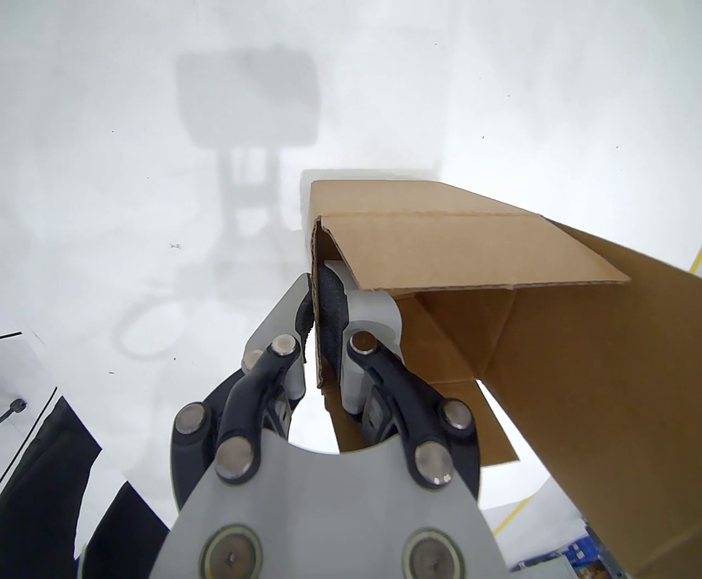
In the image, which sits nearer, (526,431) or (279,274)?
(526,431)

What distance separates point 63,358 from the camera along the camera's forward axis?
0.190 meters

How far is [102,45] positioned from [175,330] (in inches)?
6.60

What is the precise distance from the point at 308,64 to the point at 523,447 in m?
0.474

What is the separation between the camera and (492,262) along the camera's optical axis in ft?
0.211

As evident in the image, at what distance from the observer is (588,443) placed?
0.074 meters

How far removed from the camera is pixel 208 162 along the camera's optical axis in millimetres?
143

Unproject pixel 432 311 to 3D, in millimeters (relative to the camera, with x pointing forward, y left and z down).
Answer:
(159, -58, 19)

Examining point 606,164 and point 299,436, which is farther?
point 299,436

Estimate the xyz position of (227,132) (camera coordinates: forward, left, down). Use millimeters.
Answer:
(137, 58, -79)

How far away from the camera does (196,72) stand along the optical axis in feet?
0.403

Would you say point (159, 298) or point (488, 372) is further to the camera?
point (159, 298)

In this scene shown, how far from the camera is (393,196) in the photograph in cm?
11.1

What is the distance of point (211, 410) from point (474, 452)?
7.0cm

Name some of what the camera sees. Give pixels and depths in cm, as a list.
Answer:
- carton [466, 252]: 6.8 cm

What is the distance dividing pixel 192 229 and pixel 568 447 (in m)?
0.202

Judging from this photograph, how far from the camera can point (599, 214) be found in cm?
18.4

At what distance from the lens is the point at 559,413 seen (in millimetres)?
83
